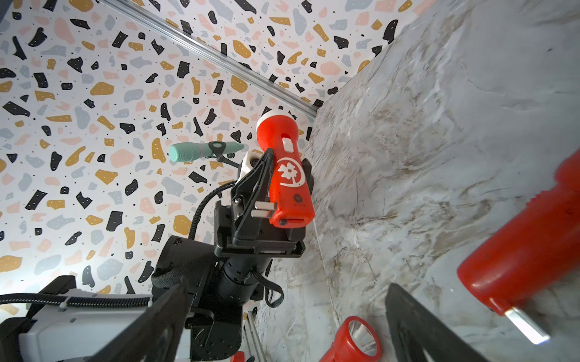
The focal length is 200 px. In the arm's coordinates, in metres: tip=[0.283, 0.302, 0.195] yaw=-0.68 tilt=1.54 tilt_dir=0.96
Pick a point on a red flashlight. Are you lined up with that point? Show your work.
Red flashlight: at (288, 175)
Where the gripper would land if lowered vertically: below the image
Gap right in the image ≈ 0.003 m
Gap up in the image ≈ 0.099 m
Image right, in the arm's axes = (cos(yaw), sin(yaw)) = (cos(-0.68), sin(-0.68)) = (0.778, -0.629)
Image up, in the arm's axes = (-sin(yaw), cos(yaw)) = (0.629, 0.778)
Move = gap right × image right + gap up × image up = 0.003 × (0.778, -0.629) + 0.099 × (0.629, 0.778) = (0.065, 0.075) m
Goal = tip + move = (0.283, 0.302) + (0.065, 0.075) = (0.348, 0.377) m
Distance to move = √(0.065² + 0.075²) = 0.099 m
Lined up (within 0.02 m)? 0.099 ≥ 0.02, so no
